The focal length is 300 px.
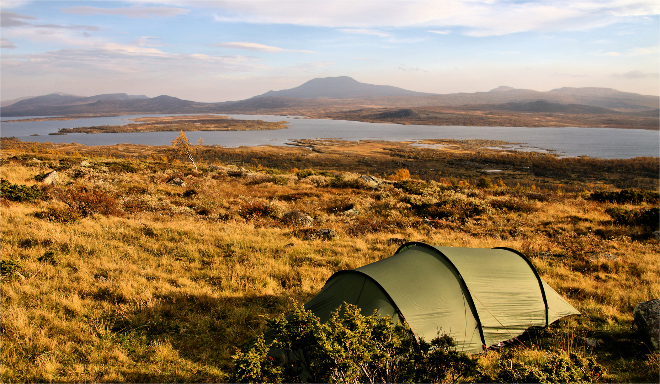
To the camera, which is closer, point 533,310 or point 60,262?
point 533,310

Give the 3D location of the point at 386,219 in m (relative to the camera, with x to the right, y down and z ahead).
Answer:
(2.52, 1.23, 13.49)

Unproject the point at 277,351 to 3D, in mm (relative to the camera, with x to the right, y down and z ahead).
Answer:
(-725, 2203, 4176)

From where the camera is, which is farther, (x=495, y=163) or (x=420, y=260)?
(x=495, y=163)

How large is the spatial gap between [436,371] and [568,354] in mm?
2031

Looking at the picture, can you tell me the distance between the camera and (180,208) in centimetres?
1295

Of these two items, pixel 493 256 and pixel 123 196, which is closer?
pixel 493 256

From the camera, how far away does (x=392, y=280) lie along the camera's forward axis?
477cm

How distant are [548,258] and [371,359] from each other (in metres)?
8.14

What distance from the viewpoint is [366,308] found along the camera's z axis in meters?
4.54

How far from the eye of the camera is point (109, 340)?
14.3 feet

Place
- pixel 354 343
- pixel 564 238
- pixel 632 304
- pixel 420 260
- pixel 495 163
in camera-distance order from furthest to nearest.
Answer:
1. pixel 495 163
2. pixel 564 238
3. pixel 632 304
4. pixel 420 260
5. pixel 354 343

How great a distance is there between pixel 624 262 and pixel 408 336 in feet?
29.2

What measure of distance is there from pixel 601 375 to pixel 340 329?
369 cm

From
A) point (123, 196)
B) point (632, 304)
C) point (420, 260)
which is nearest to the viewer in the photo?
point (420, 260)

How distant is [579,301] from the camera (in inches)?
256

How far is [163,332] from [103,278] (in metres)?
2.38

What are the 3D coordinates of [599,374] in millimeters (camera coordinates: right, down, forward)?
(3326, 2259, 3732)

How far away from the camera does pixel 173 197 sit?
15.5m

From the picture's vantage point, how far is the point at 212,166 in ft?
107

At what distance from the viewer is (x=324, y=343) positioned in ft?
10.4

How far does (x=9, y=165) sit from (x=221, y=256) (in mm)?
20419

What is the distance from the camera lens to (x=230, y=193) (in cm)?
1830
